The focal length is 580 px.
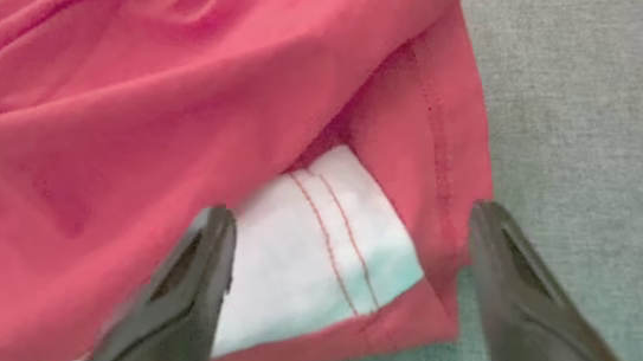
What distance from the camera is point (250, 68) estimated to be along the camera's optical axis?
0.433 ft

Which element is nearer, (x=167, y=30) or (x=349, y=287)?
(x=349, y=287)

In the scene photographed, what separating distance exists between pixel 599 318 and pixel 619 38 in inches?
3.81

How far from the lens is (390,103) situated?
0.146 metres

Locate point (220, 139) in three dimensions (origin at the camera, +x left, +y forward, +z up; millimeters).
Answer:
(23, 137, 10)

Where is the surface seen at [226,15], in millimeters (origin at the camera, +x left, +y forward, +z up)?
(26, 160, 46)

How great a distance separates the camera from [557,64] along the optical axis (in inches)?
7.23

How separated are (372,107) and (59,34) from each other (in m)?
0.095

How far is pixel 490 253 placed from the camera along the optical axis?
96mm

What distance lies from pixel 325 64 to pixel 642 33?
118 mm

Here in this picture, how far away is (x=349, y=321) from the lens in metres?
0.129

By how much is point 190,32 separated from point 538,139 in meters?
0.105

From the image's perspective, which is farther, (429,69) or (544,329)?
(429,69)

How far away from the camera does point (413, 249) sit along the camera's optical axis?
13.0 cm

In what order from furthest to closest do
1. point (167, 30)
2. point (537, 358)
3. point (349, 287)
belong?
point (167, 30)
point (349, 287)
point (537, 358)

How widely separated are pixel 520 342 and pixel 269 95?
0.078 m

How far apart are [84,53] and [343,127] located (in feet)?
0.267

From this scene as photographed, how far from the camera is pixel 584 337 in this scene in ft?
0.259

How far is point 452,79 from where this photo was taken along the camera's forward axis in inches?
5.90

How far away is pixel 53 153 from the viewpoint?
0.141 m

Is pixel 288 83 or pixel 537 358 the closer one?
pixel 537 358

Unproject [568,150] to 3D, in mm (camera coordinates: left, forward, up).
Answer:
(-71, 165, 8)

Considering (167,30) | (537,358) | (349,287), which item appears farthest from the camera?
(167,30)
